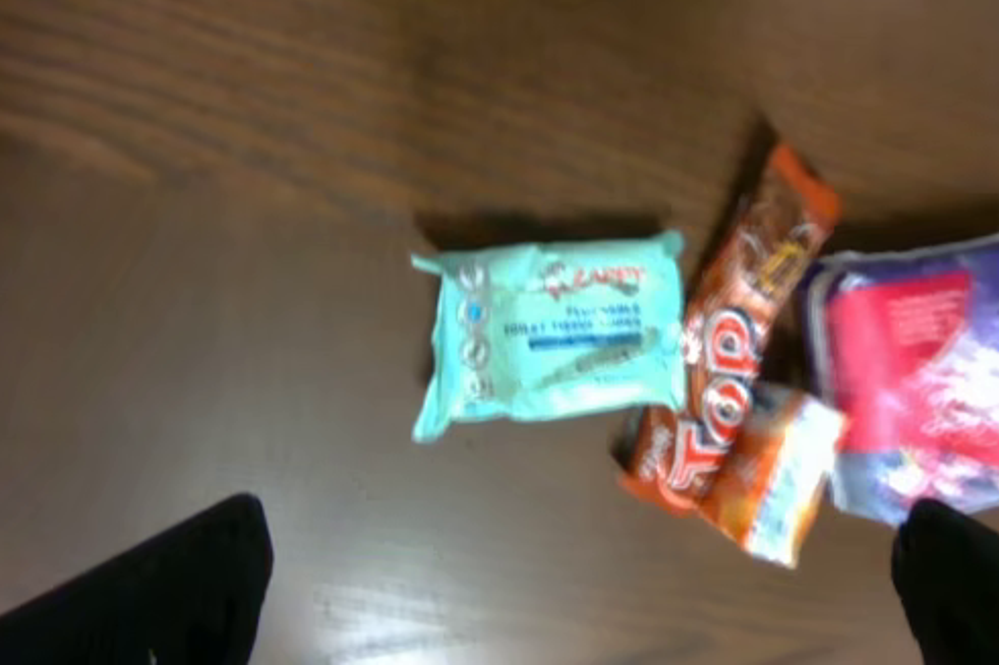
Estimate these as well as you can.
Input: in this photo, which way does the teal wipes pack have to slide to end up at the small orange packet at x=761, y=499: right or left? Format: JSON
Output: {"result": "right"}
Input: For reaching the small orange packet at x=761, y=499, does the teal wipes pack go up or down in the picture? Format: JSON
Output: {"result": "down"}
Input: Is the small orange packet at x=761, y=499 too wide for the fingers, given they open to 0.03 m? Format: JSON
Output: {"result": true}
Input: Which 3D move takes the red-brown snack packet at x=676, y=444 to the teal wipes pack at x=558, y=328, stated as camera left/right, up/down and forward/back distances? (in m) No need to be exact. Use signs: + is right and down and forward. Format: JSON
Output: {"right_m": -0.05, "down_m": -0.05, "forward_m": -0.02}
